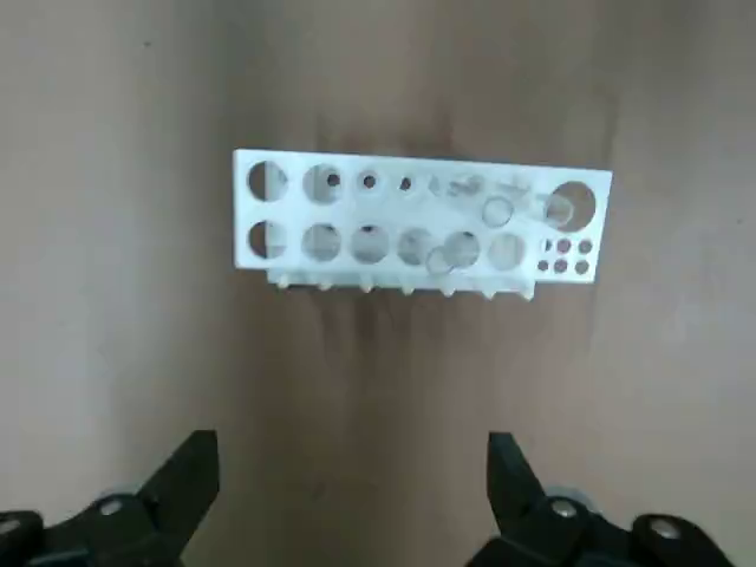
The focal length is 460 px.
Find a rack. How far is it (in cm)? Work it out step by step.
Location: (353, 225)
Endpoints: (233, 216), (602, 237)
Apparent size = √((602 − 233)² + (237 − 216)²) = 370 px
Real size ≈ 22.3 cm
Distance = focal length × real size / apparent size = 460 × 22.3 / 370 = 27.7 cm
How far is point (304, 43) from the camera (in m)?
0.333
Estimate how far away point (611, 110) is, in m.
0.353
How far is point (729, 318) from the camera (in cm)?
40.2
